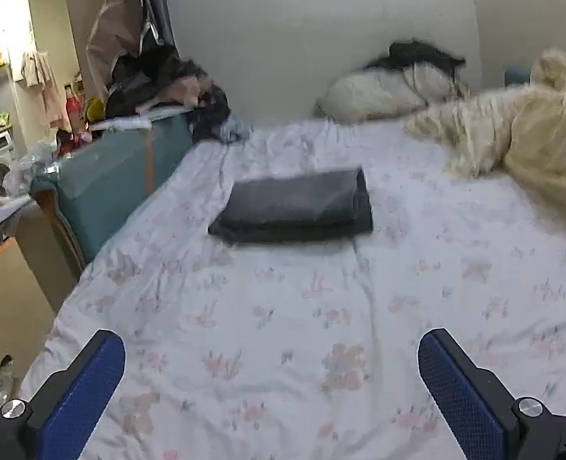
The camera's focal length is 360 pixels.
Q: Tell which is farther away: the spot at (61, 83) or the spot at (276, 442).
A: the spot at (61, 83)
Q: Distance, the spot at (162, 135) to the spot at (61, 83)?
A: around 245.9cm
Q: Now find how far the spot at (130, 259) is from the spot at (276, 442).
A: around 45.0cm
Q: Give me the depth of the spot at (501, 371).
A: around 30.6cm
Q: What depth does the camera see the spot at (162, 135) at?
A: around 105.0cm
